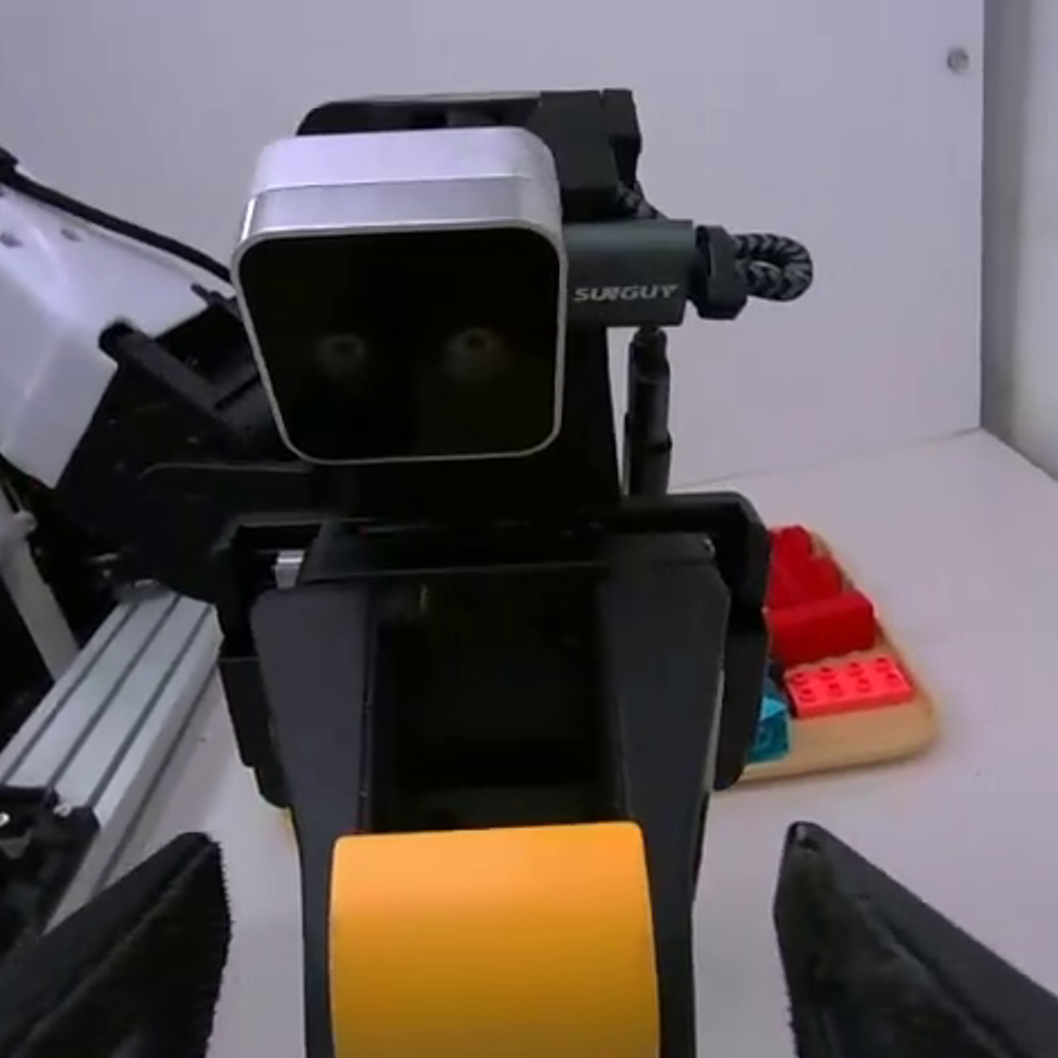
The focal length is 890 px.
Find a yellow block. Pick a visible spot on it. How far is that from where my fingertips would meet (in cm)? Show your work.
Where the fingertips would meet: at (498, 876), depth ≈ 9.5 cm
Yellow block: at (492, 953), depth ≈ 9.0 cm
Ahead = object depth - fingertip depth = 9.0 - 9.5 = -0.5 cm
Right of the fingertips ≈ -0.1 cm
Down from the fingertips ≈ 0.6 cm
Distance = √(ahead² + right² + down²) = √((-0.5)² + (-0.1)² + 0.6²) = 0.8 cm
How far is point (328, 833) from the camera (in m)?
0.12
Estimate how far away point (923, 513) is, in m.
0.69
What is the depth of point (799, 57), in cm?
66.8
